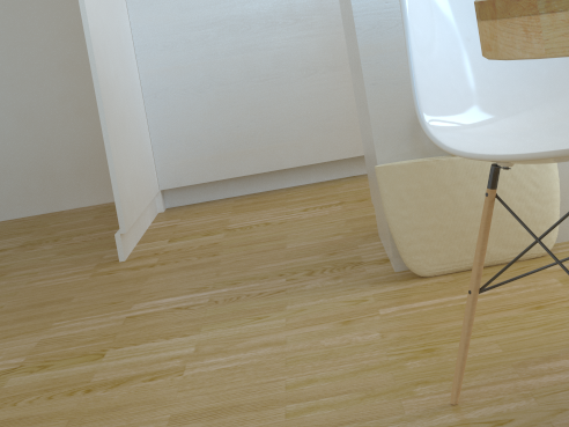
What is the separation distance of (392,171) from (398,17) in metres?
0.43

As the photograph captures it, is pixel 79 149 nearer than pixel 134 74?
No

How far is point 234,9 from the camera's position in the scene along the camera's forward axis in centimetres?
456

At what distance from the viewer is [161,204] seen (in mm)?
4717

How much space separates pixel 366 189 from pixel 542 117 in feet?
8.06

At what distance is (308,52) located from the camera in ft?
15.1

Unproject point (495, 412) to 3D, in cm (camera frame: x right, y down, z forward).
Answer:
(38, 35, 185)

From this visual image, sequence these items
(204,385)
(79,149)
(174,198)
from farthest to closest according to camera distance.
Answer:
(79,149) → (174,198) → (204,385)

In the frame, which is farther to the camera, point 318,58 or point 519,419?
point 318,58

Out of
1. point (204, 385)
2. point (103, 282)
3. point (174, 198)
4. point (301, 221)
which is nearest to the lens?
point (204, 385)

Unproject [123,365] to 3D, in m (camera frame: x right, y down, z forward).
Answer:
(-0.38, 0.36, 2.55)

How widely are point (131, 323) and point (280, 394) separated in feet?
2.85

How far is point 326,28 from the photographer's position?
457cm

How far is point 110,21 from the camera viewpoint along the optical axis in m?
4.08

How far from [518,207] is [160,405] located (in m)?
1.11

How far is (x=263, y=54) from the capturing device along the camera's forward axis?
460 cm

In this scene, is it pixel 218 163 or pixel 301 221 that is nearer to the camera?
pixel 301 221

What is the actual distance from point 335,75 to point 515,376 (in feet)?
9.16

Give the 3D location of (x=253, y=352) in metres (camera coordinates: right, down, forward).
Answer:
(-0.07, 0.32, 2.45)

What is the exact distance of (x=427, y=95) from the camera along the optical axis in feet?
5.90

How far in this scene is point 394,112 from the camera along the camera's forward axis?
9.33ft

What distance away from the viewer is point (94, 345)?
2765 millimetres

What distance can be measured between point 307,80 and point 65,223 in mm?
1313
